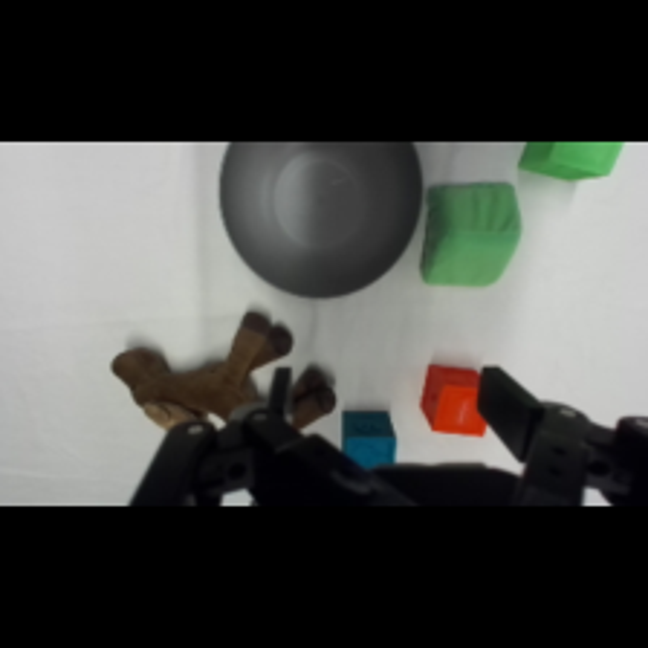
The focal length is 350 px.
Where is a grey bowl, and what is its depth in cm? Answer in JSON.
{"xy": [313, 218], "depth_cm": 35.6}
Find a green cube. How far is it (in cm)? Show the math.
Pixel: (472, 238)
Edge pixels: (471, 186), (471, 284)
Span in pixels = 284 - 186 = 98 px
Physical span ≈ 9.5 cm
Distance = focal length * physical span / span in pixels = 350 * 9.5 / 98 = 33.9 cm
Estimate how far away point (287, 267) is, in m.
0.341
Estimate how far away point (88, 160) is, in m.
0.351
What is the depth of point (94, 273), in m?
0.384
